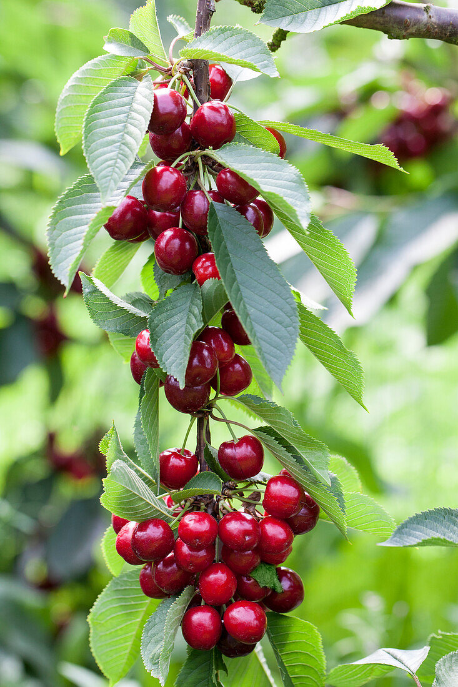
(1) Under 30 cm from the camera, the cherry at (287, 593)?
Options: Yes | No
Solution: No
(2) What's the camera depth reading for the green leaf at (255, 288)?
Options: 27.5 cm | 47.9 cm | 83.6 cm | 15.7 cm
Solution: 47.9 cm
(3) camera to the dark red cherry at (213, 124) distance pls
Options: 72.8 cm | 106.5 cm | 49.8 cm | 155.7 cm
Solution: 49.8 cm
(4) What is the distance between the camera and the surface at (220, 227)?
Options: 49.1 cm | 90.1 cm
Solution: 49.1 cm
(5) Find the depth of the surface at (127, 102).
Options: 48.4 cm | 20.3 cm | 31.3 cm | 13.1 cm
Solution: 48.4 cm
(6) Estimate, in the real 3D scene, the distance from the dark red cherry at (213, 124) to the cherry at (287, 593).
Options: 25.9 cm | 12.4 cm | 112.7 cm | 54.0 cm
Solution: 25.9 cm
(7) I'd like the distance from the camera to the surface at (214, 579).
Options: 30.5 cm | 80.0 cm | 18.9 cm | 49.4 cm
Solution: 49.4 cm
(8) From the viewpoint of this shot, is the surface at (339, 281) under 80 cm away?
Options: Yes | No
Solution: Yes
